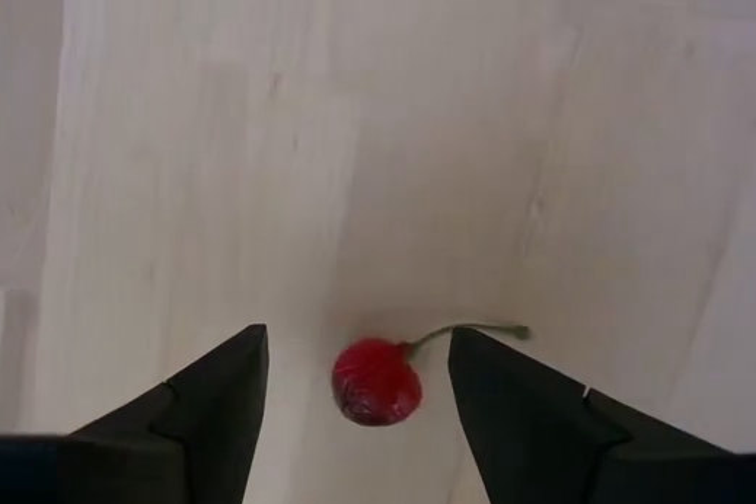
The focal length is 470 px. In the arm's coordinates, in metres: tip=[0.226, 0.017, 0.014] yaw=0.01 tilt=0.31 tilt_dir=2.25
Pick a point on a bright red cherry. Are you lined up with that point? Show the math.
Bright red cherry: at (375, 382)
Where the gripper would land: (372, 321)
Error right in the picture ≈ 0.002 m
Error up in the picture ≈ -0.014 m
Picture right, in the arm's axes = (cos(yaw), sin(yaw)) = (cos(0.01), sin(0.01)) = (1.000, 0.010)
Picture up, in the arm's axes = (-sin(yaw), cos(yaw)) = (-0.010, 1.000)
Move = error right × picture right + error up × picture up = 0.002 × (1.000, 0.010) + (-0.014) × (-0.010, 1.000) = (0.002, -0.014) m
Target = tip + move = (0.226, 0.017) + (0.002, -0.014) = (0.228, 0.003) m
Distance to move = √(0.002² + (-0.014)²) = 0.014 m
Lined up (within 0.02 m)? 0.014 < 0.02, so yes
